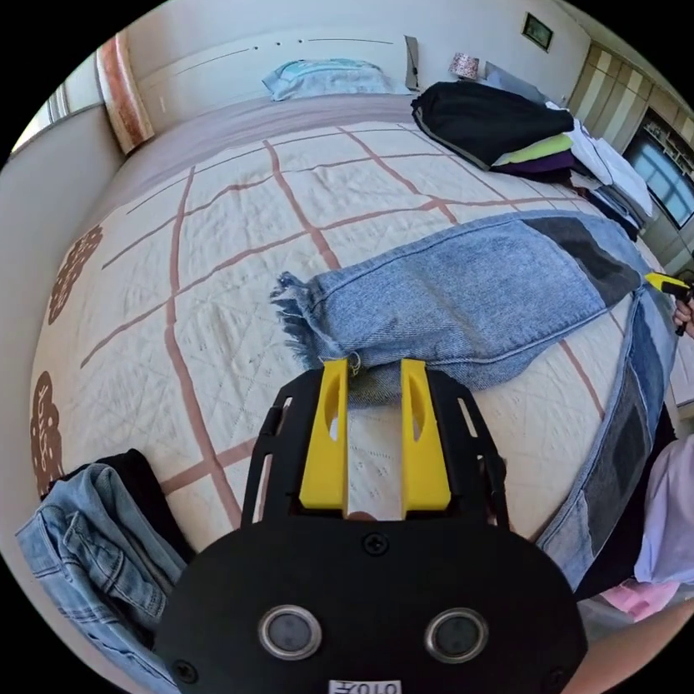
Which one is deeper in the image, the surface at (380,427) or the surface at (406,259)?
A. the surface at (406,259)
B. the surface at (380,427)
=> A
Measure the surface at (230,269) to the surface at (380,427), straight line.
A. 56 millimeters
B. 231 millimeters
C. 28 millimeters
D. 114 millimeters
=> B
Now determine: the surface at (202,372) or the surface at (453,452), which is farther from the camera?
A. the surface at (202,372)
B. the surface at (453,452)
=> A
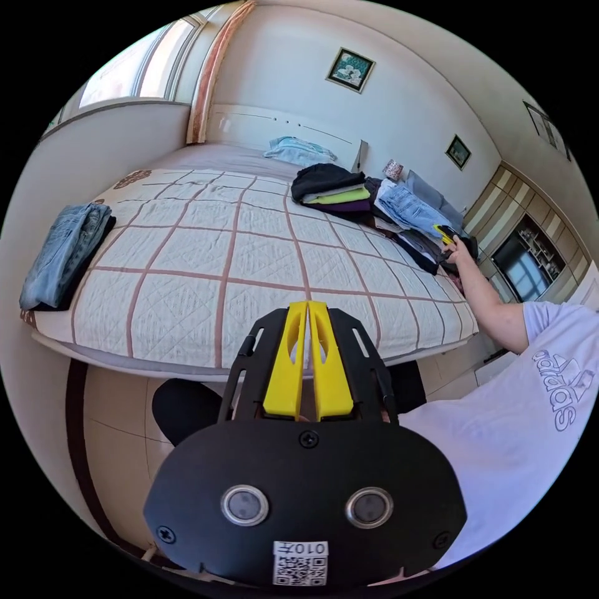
Which one is deeper in the image, the surface at (427,174) or the surface at (178,434)?
A. the surface at (178,434)
B. the surface at (427,174)
=> B
Measure the surface at (381,336) to the surface at (178,434), straight line.
A. 793 millimeters
B. 535 millimeters
C. 361 millimeters
D. 243 millimeters
=> B
Now determine: the surface at (381,336) or the surface at (375,190), which is farther from the camera?
A. the surface at (375,190)
B. the surface at (381,336)
=> A
